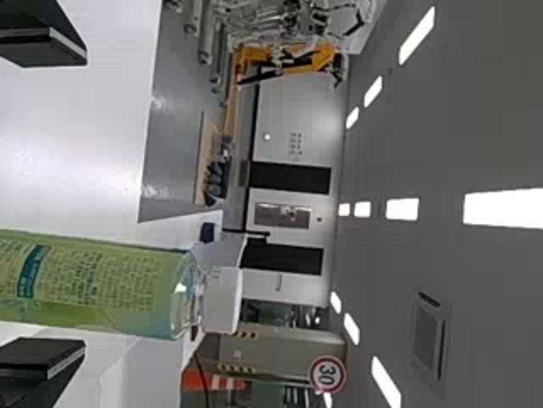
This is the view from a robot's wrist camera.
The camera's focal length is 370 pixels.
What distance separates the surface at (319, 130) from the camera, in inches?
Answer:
307.4 inches.
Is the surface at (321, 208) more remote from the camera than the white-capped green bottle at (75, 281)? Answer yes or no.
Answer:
Yes.
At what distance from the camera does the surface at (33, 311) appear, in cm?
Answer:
19.6 centimetres.
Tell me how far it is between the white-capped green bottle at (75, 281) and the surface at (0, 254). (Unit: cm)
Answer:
4.7 centimetres.
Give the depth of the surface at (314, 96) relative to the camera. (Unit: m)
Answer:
7.725 metres.
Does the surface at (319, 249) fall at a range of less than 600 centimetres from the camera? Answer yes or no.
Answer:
No.
